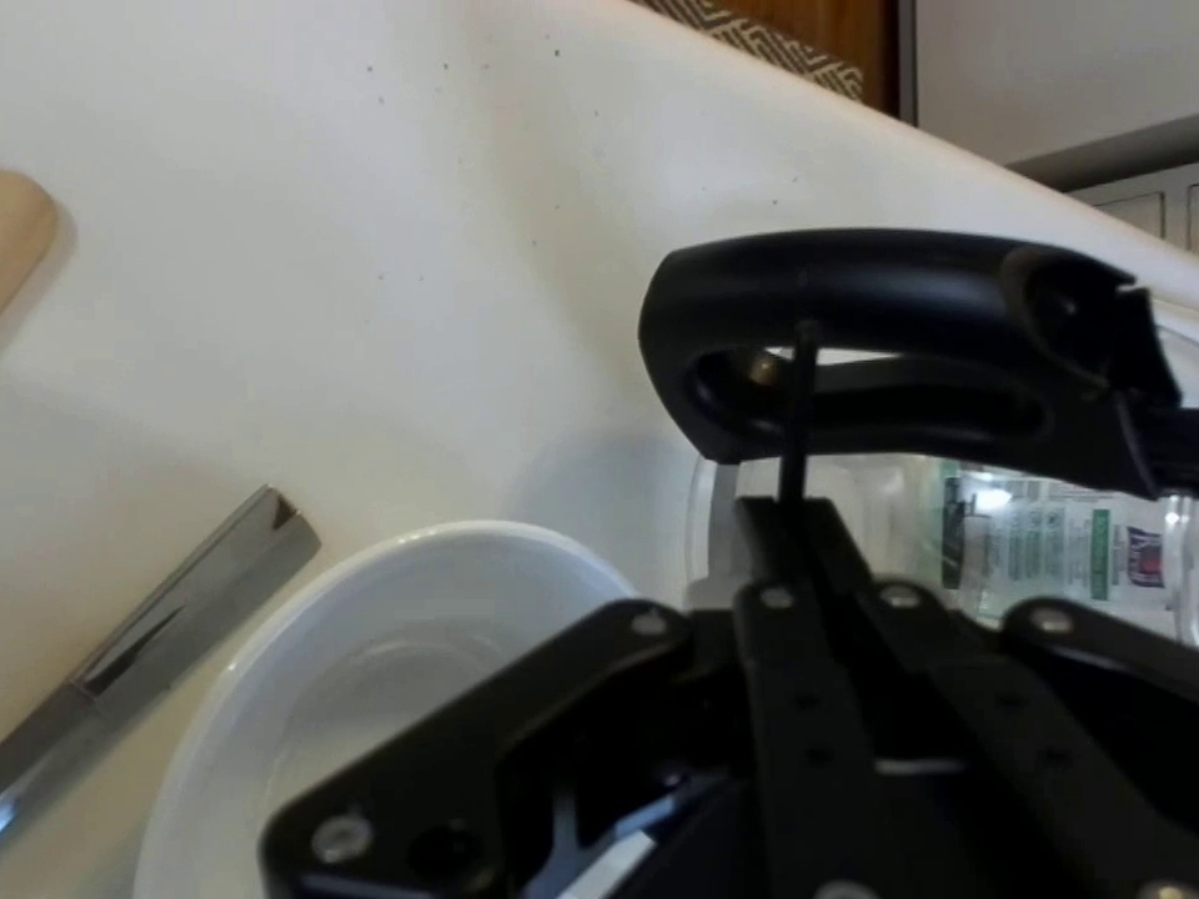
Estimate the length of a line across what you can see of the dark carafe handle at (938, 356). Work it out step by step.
Actual size ~ 11.9 cm
Edges: (638, 331), (1172, 376)
Size in pixels = sqrt((1172 - 638)**2 + (376 - 331)**2) = 536 px
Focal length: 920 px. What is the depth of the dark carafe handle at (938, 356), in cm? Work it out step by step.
Distance from the camera = focal length * actual size / size in pixels = 920 * 11.9 / 536 = 20.4 cm
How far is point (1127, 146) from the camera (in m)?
1.65
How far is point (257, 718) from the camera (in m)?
0.20
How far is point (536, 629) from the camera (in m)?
0.24
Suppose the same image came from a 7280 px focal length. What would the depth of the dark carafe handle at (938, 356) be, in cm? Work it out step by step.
Distance from the camera = focal length * actual size / size in pixels = 7280 * 11.9 / 536 = 161.6 cm
